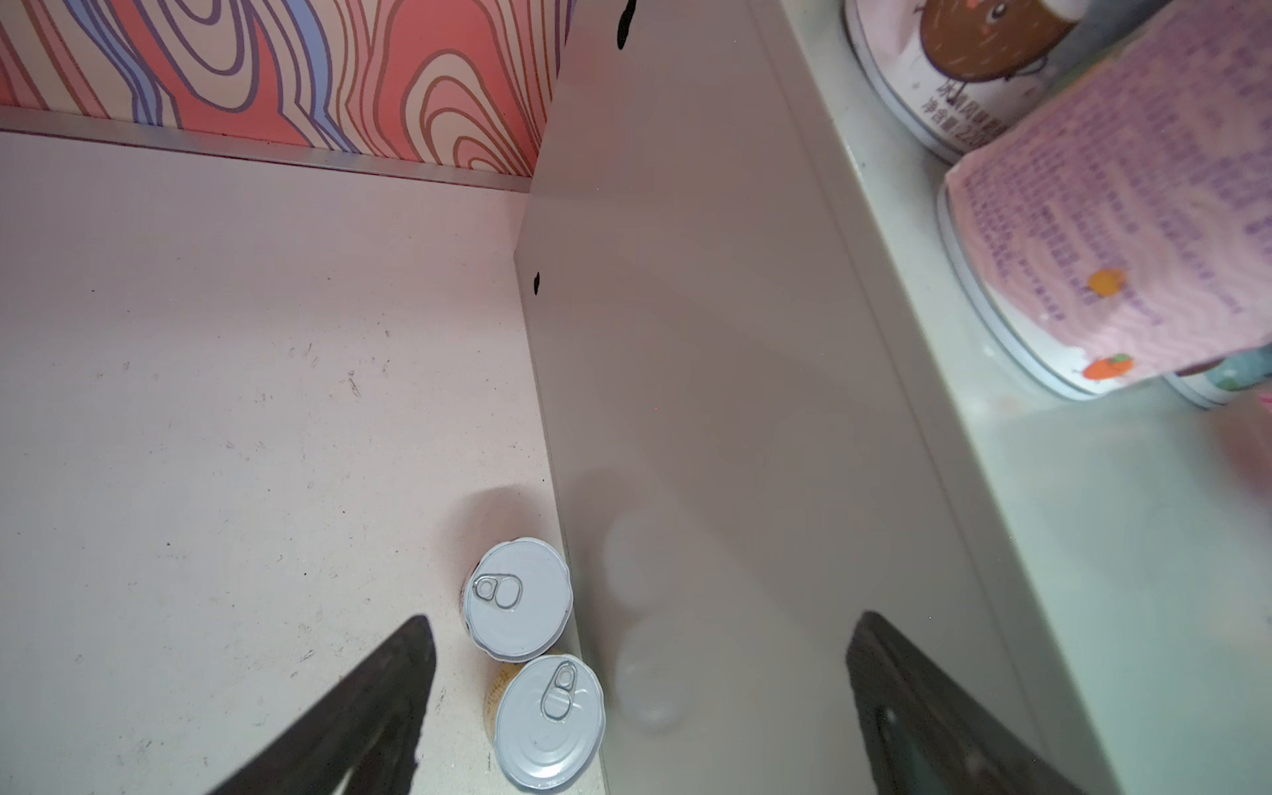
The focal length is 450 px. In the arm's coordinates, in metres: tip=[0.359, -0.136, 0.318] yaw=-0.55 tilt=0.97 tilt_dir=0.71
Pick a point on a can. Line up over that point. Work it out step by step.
Can: pixel (519, 594)
Where the gripper would land: (488, 626)
Offset right in the image: about 0.018 m
Offset up in the image: about 0.018 m
Image right, in the arm's axes = (cos(yaw), sin(yaw)) = (cos(-0.55), sin(-0.55)) = (0.853, -0.523)
Image up, in the arm's axes = (-sin(yaw), cos(yaw)) = (0.523, 0.853)
Move = offset right * image right + offset up * image up = 0.018 * (0.853, -0.523) + 0.018 * (0.523, 0.853) = (0.025, 0.006) m
Goal = tip + move = (0.359, -0.136) + (0.025, 0.006) = (0.384, -0.130) m
Distance to move = sqrt(0.025^2 + 0.006^2) = 0.026 m
Lined up before moving (within 0.02 m)? 0.026 >= 0.02, so no
